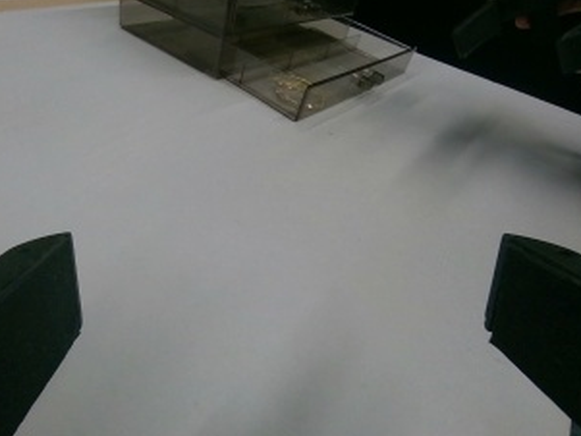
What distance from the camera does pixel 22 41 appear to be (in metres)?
0.321

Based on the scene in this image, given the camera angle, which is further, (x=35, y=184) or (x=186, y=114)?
(x=186, y=114)

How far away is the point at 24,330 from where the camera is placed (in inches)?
2.53

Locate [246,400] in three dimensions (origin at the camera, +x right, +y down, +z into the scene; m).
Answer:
(-0.017, 0.069, 0.156)

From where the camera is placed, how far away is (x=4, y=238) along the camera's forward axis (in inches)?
6.98

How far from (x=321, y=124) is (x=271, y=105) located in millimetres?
44

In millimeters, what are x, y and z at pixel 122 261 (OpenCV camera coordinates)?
(-78, 20, 187)

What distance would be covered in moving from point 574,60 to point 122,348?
0.292 m

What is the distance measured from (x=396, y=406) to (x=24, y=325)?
150mm

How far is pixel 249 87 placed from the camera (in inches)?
13.80

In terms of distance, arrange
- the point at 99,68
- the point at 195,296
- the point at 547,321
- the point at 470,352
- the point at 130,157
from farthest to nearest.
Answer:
1. the point at 99,68
2. the point at 130,157
3. the point at 470,352
4. the point at 195,296
5. the point at 547,321

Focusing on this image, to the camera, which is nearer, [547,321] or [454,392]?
[547,321]

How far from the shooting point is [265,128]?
0.316 m

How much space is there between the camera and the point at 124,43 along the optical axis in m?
0.369

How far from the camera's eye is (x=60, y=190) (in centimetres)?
21.0

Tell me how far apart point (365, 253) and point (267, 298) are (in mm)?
70

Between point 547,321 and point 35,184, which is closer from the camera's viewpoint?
point 547,321

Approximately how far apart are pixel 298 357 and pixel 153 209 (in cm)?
10.8

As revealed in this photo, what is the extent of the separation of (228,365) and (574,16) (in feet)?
1.223

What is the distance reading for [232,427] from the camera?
14.7 cm

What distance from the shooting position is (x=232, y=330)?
0.177 m

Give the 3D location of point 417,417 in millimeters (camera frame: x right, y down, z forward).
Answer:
(50, 80, 172)

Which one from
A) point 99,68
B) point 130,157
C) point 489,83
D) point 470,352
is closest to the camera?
point 470,352
